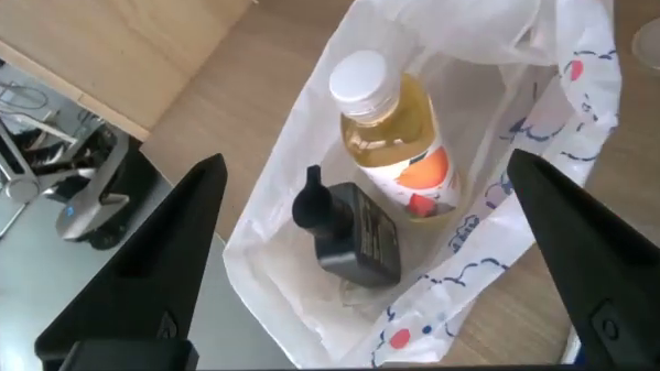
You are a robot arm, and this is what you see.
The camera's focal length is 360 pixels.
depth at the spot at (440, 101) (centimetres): 34.3
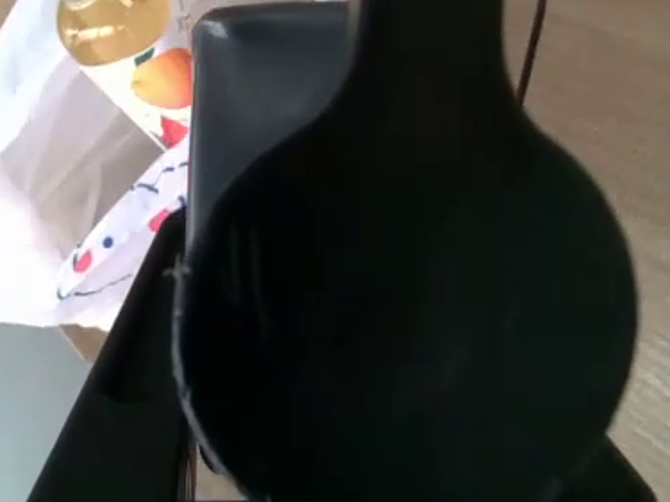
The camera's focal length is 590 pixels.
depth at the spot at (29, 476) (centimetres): 102.5
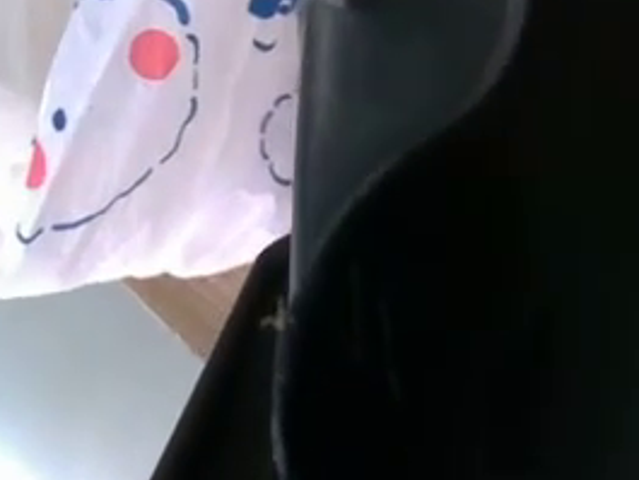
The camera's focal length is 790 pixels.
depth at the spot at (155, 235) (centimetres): 26.5
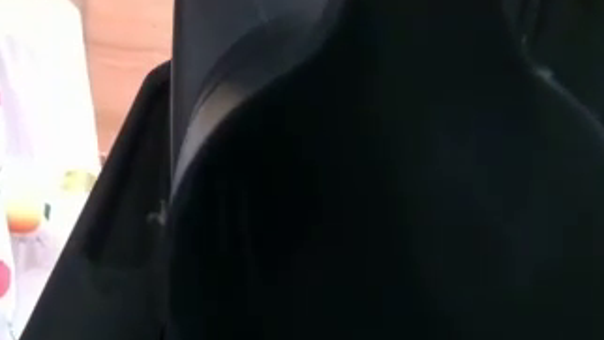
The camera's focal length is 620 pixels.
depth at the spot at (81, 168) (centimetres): 48.9
